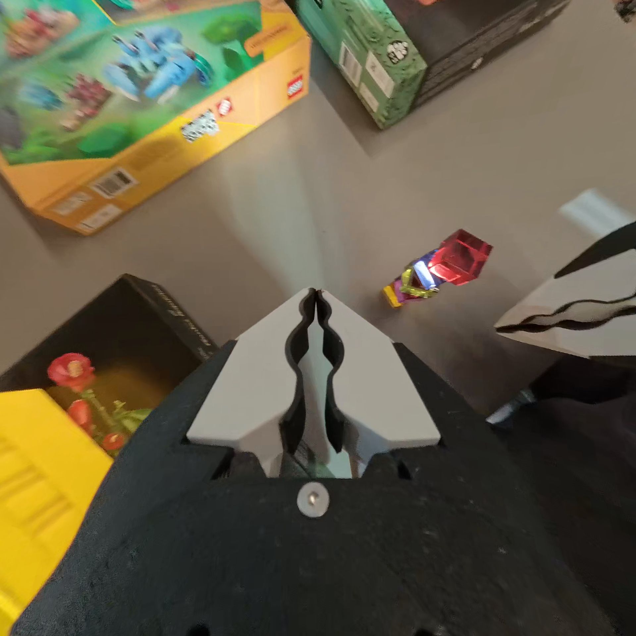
The spot at pixel (544, 366) is less than 400 millimeters from camera, true?
Options: No | Yes
Yes
Checking: how far is the spot at pixel (503, 402) from my camera right now?
Options: 450 millimeters | 116 millimeters | 182 millimeters | 287 millimeters
287 millimeters
What distance separates the spot at pixel (60, 537) from the camera?
Options: 136 millimeters | 71 millimeters
136 millimeters
How far is the spot at pixel (557, 594) away from the spot at pixel (323, 153)?
Options: 214 millimeters | 340 millimeters
340 millimeters
Is distance camera to the spot at pixel (573, 96) smaller than 760 millimeters?
Options: Yes | No
Yes
